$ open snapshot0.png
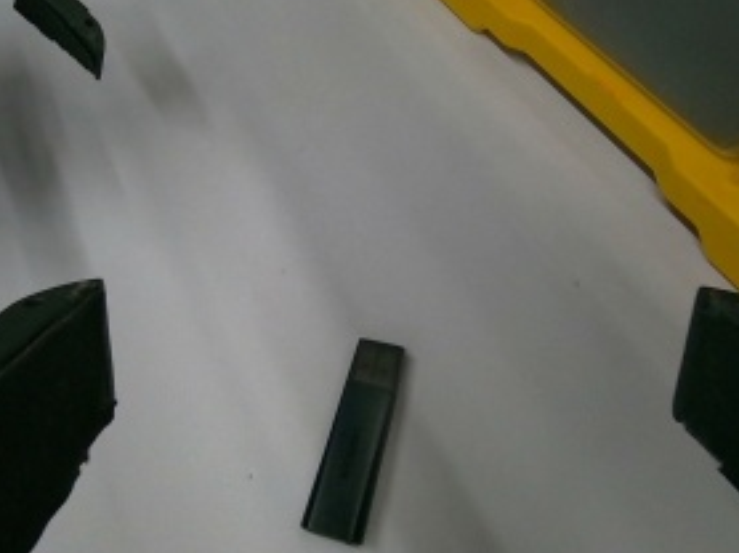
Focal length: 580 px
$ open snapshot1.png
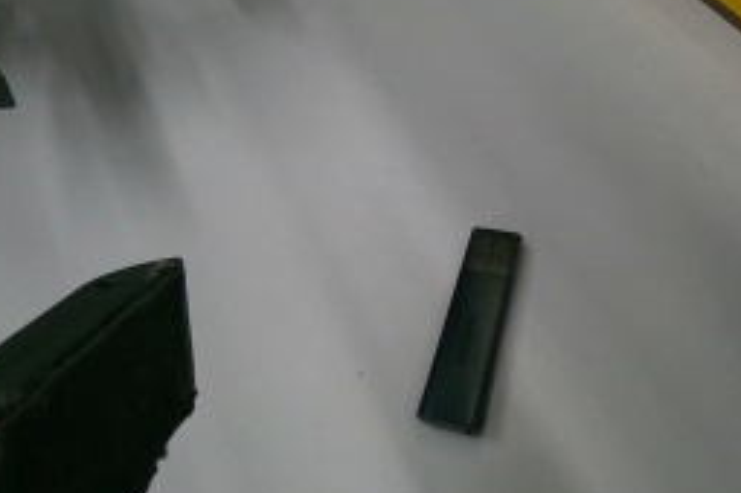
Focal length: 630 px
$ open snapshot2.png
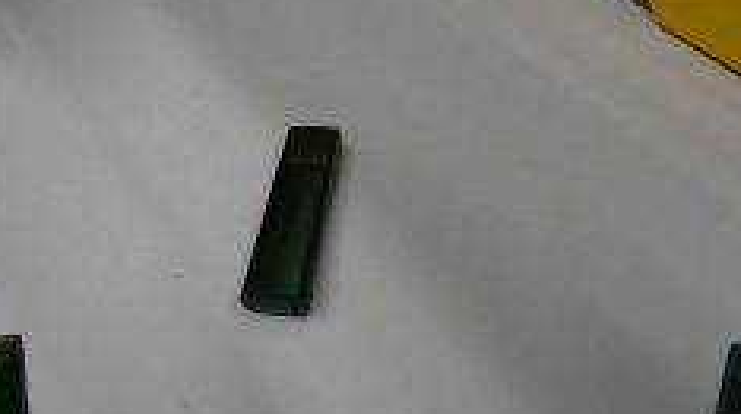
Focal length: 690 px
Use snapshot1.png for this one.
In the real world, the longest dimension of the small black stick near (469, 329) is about 2.5 in.
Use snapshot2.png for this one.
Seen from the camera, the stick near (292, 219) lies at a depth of 7.4 in.
